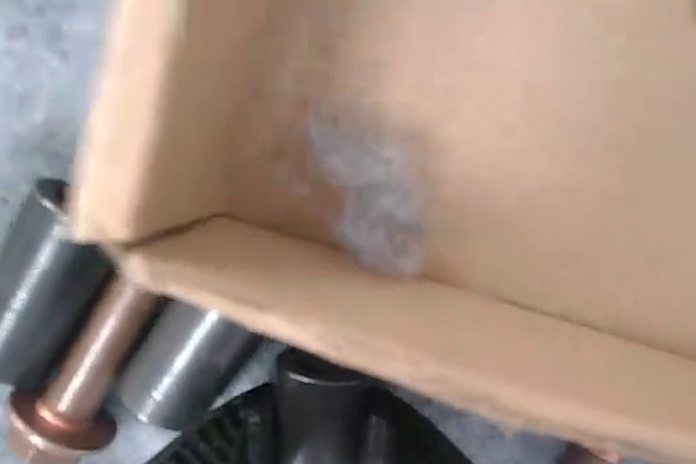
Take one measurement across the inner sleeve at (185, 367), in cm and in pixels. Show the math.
Actual size ≈ 1.8 cm
Endpoints: (147, 338), (220, 393)
Apparent size = √((220 − 147)² + (393 − 338)²) = 91 px
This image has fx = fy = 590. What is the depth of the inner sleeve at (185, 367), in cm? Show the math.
Depth = focal length × actual size / apparent size = 590 × 1.8 / 91 = 11.7 cm
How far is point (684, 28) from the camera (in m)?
0.099
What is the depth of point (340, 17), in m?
0.103
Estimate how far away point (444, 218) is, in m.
0.111
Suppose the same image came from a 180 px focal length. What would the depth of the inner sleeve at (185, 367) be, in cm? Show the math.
Depth = focal length × actual size / apparent size = 180 × 1.8 / 91 = 3.6 cm
